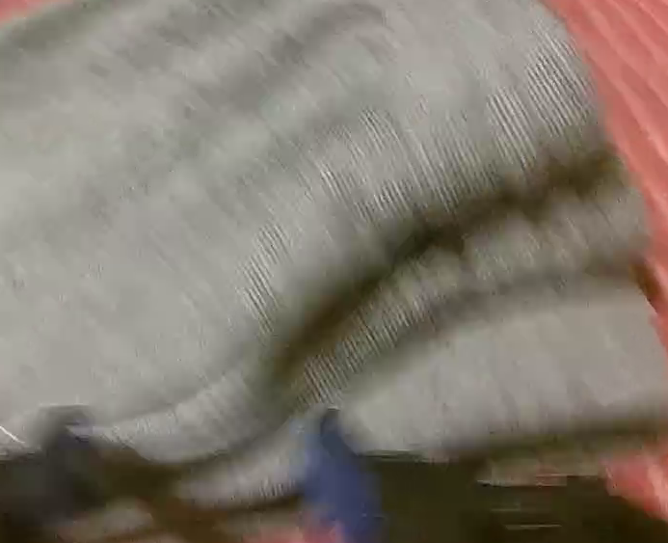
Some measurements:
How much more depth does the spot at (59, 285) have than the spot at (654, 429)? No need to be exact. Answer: 6 cm
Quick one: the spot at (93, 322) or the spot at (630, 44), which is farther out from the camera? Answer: the spot at (630, 44)
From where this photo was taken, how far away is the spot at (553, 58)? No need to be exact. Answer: 20 cm
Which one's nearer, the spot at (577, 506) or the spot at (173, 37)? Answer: the spot at (577, 506)
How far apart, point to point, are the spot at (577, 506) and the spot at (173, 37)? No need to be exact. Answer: 26 cm
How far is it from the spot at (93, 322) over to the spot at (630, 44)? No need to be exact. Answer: 25 cm
